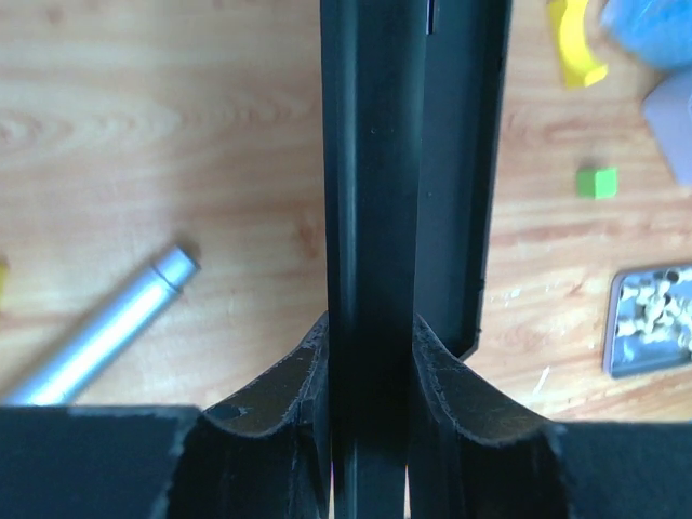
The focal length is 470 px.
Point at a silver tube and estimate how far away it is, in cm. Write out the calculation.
Location: (103, 337)
Edge pixels: (87, 320), (118, 353)
Size in the image = √((118 − 87)² + (353 − 320)²) = 45 px
True size ≈ 2.9 cm
Distance = focal length × true size / size in the image = 470 × 2.9 / 45 = 30.3 cm
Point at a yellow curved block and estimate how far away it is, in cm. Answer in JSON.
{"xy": [583, 69], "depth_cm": 40.6}
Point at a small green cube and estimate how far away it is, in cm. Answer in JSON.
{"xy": [596, 178], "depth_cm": 43.0}
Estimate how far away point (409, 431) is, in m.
0.113
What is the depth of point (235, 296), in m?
0.354
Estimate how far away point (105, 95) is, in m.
0.299
